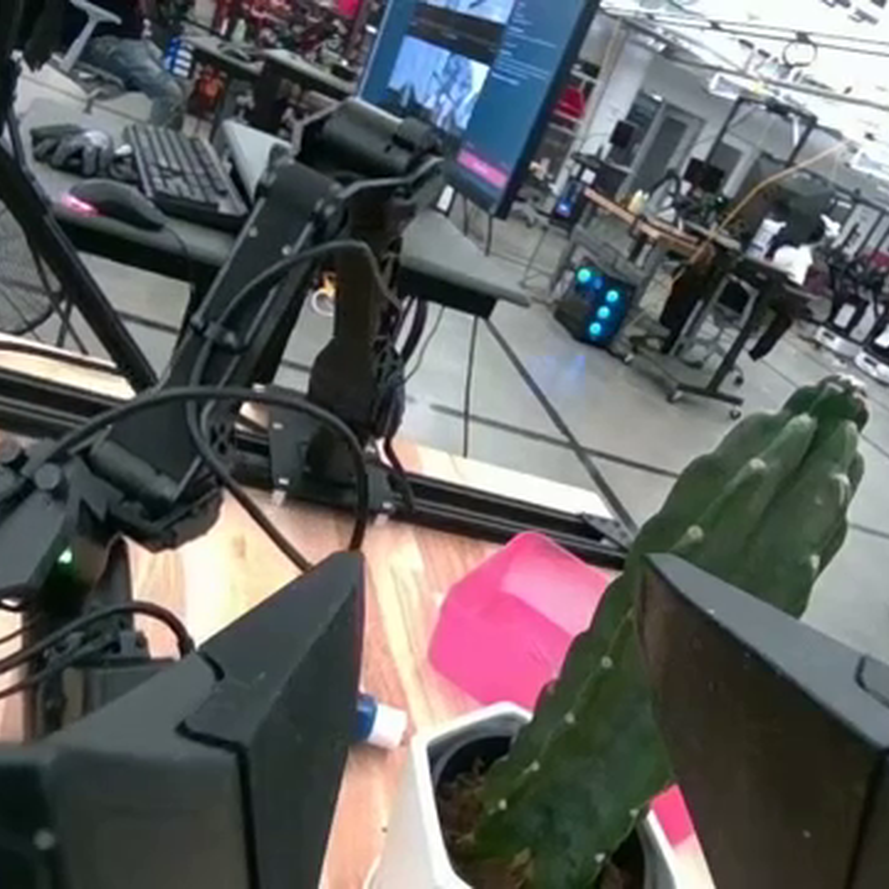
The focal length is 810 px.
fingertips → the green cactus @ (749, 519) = 212 mm.
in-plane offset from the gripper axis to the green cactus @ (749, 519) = 107 mm right; 72 mm down.
